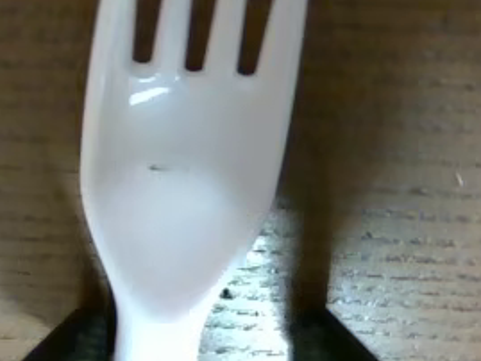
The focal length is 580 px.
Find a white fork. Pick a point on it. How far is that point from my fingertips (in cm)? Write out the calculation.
Where the fingertips would meet: at (188, 337), depth: about 9.5 cm
White fork: at (183, 129), depth: about 7.1 cm
Forward = object depth - fingertip depth = 7.1 - 9.5 = -2.4 cm
Right of the fingertips: about 0.0 cm
Down from the fingertips: about -3.4 cm
Distance = sqrt(forward^2 + right^2 + down^2) = sqrt((-2.4)^2 + 0.0^2 + (-3.4)^2) = 4.2 cm
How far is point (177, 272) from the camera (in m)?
0.077
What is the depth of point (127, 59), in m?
0.069
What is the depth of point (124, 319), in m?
0.081
